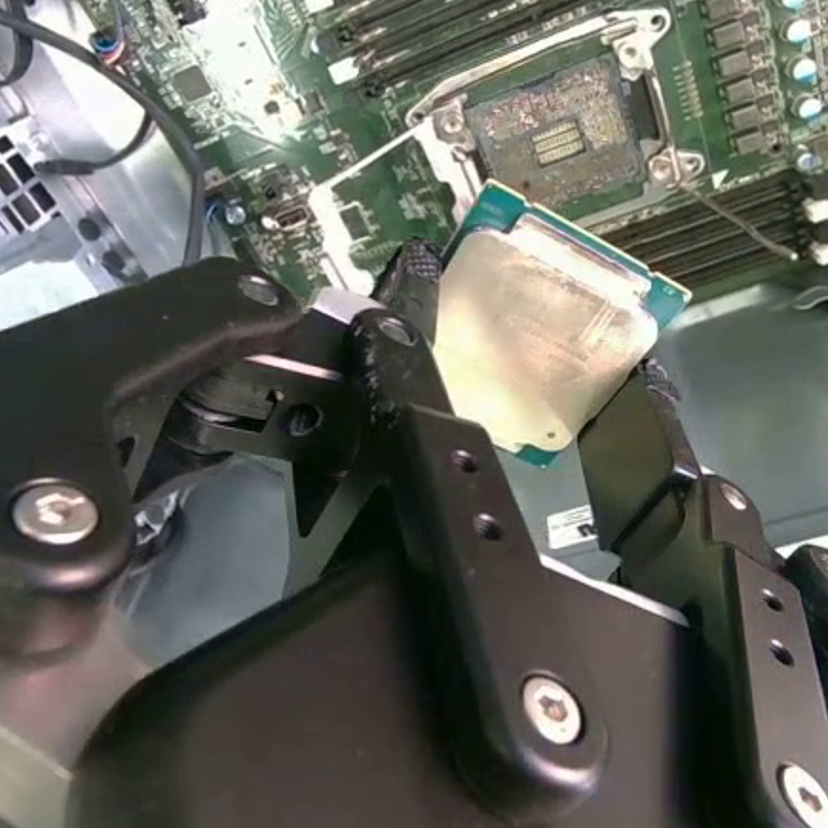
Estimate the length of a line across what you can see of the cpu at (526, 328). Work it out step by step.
Real span ≈ 4.2 cm
Edges: (438, 278), (621, 383)
Span in pixels = √((621 − 438)² + (383 − 278)²) = 211 px
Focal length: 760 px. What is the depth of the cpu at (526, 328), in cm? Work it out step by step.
Depth = focal length × real span / span in pixels = 760 × 4.2 / 211 = 15.1 cm
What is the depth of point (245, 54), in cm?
27.7
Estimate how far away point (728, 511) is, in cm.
11.3
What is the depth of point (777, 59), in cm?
27.3
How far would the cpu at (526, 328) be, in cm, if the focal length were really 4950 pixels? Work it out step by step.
Depth = focal length × real span / span in pixels = 4950 × 4.2 / 211 = 98.5 cm
